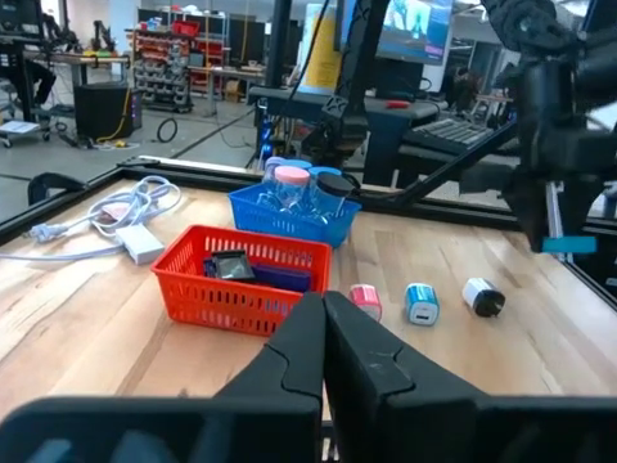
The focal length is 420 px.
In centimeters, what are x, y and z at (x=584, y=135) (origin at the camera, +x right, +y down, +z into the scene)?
(26.8, -9.3, 42.1)

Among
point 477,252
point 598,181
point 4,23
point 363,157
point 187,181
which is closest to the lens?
point 598,181

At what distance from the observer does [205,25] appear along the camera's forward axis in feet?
15.480

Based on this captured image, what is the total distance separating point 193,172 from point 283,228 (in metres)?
0.334

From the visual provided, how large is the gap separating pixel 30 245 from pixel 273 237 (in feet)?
0.959

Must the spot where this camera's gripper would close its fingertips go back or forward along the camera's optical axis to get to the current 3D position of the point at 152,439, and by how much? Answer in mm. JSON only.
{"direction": "back", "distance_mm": 75}

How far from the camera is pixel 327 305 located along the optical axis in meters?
0.095

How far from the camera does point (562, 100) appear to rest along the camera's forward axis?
1.484 feet

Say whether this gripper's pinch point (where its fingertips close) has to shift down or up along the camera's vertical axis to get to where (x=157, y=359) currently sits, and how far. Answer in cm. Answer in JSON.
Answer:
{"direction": "down", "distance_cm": 8.4}

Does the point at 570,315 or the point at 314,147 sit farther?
the point at 314,147

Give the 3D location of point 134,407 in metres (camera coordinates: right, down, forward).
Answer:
(-0.015, 0.015, 0.033)

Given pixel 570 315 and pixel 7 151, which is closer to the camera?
pixel 570 315

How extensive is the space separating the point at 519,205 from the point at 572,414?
1.600 ft

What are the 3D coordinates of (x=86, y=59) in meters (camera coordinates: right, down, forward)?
(-2.277, -1.759, 4.120)

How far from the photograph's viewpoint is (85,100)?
3.885 m

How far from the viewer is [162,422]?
3.4 cm

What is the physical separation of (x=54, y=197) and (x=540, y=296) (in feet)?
2.174

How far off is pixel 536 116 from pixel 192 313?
0.411m

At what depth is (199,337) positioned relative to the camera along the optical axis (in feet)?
1.188

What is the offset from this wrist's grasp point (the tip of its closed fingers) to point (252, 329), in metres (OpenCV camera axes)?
(-0.055, 0.069, 0.263)

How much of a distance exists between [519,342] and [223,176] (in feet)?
1.846

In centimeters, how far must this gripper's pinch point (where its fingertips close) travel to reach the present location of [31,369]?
29.8

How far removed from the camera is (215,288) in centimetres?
34.9

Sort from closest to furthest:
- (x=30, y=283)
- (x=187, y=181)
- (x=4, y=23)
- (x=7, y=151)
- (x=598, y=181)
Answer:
(x=30, y=283) < (x=598, y=181) < (x=187, y=181) < (x=4, y=23) < (x=7, y=151)

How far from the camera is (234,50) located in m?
4.930

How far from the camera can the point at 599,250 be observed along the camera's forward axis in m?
0.735

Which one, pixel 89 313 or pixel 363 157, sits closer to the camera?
pixel 89 313
